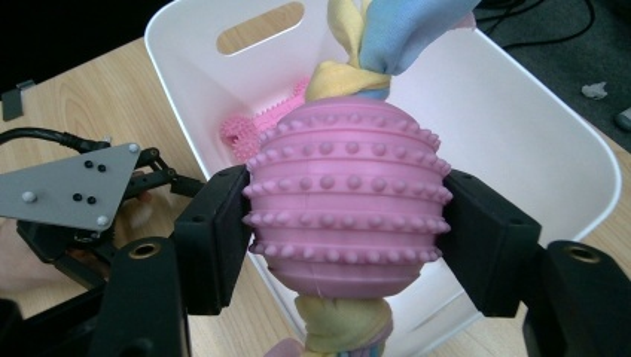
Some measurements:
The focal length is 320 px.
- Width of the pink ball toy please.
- 2.0 inches
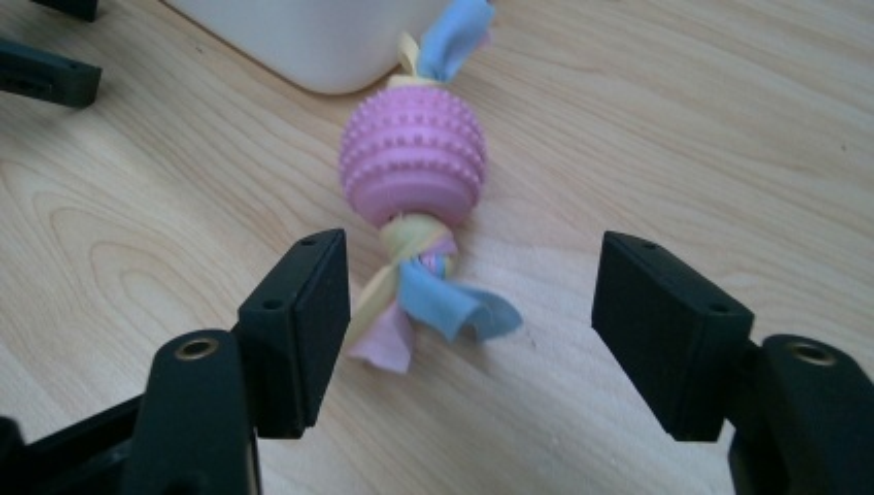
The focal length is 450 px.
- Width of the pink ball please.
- 2.0 inches
